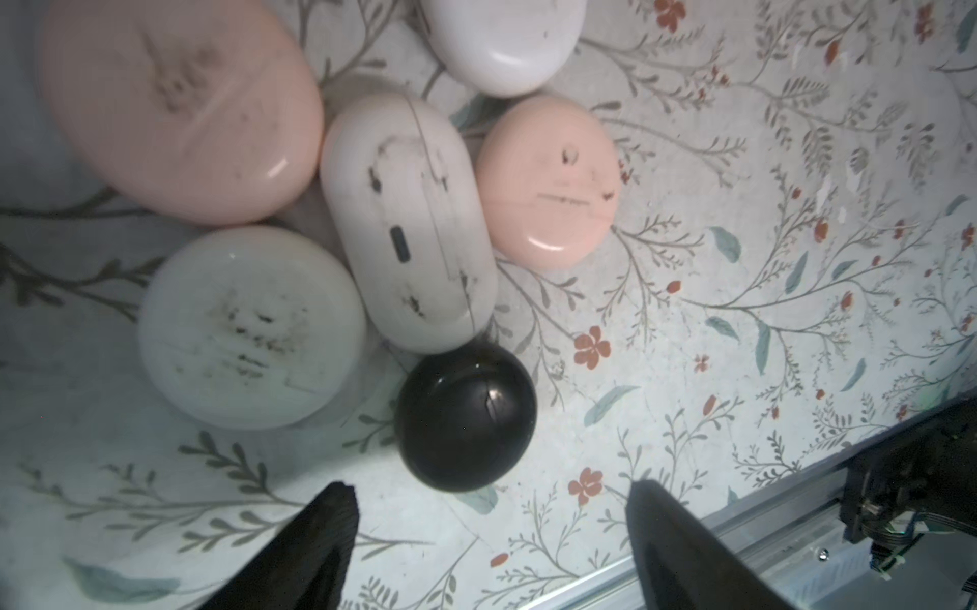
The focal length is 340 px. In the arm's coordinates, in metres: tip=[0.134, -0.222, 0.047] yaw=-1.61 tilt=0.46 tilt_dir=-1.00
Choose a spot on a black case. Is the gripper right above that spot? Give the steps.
Black case: pixel (465, 417)
Going straight down, the gripper lands at: (468, 460)
Error right in the picture ≈ -0.001 m
Error up in the picture ≈ 0.015 m
Picture right, in the arm's axes = (cos(yaw), sin(yaw)) = (cos(-1.61), sin(-1.61)) = (-0.039, -0.999)
Picture up, in the arm's axes = (-sin(yaw), cos(yaw)) = (0.999, -0.039)
Move = error right × picture right + error up × picture up = -0.001 × (-0.039, -0.999) + 0.015 × (0.999, -0.039) = (0.015, 0.000) m
Goal = tip + move = (0.134, -0.222) + (0.015, 0.000) = (0.149, -0.222) m
Length of the move = √(0.015² + 0.000²) = 0.015 m
Lined up (within 0.02 m)? 0.015 < 0.02, so yes
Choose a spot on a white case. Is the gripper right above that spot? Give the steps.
White case: pixel (407, 222)
Going straight down, the gripper lands at: (468, 460)
Error right in the picture ≈ -0.017 m
Error up in the picture ≈ 0.070 m
Picture right, in the arm's axes = (cos(yaw), sin(yaw)) = (cos(-1.61), sin(-1.61)) = (-0.039, -0.999)
Picture up, in the arm's axes = (-sin(yaw), cos(yaw)) = (0.999, -0.039)
Move = error right × picture right + error up × picture up = -0.017 × (-0.039, -0.999) + 0.070 × (0.999, -0.039) = (0.071, 0.014) m
Goal = tip + move = (0.134, -0.222) + (0.071, 0.014) = (0.205, -0.208) m
Length of the move = √(0.071² + 0.014²) = 0.072 m
Lined up (within 0.02 m)? 0.072 ≥ 0.02, so no
